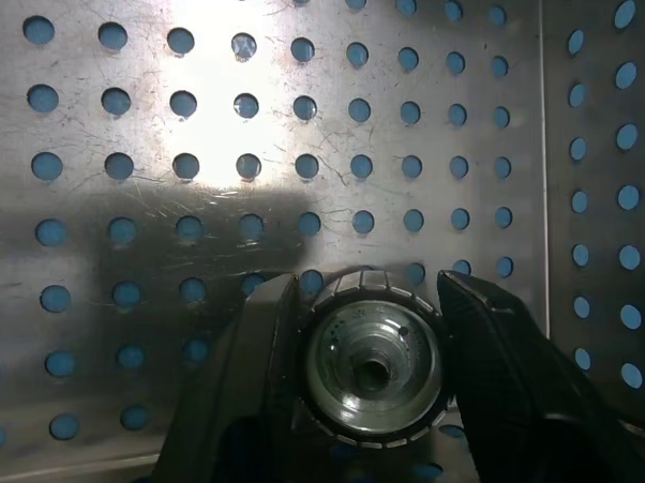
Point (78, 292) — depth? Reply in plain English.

10.2 centimetres.

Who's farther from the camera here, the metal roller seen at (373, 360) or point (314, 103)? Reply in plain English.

That's point (314, 103).

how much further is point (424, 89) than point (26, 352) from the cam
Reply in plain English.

About 2.4 centimetres further away.

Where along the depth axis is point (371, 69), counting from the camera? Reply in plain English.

About 12.0 centimetres.

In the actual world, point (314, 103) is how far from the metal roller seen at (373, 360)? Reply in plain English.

Looks like 7.1 centimetres.

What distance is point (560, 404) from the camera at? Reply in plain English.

Roughly 6.0 centimetres.

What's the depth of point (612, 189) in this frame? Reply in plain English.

About 11.3 centimetres.

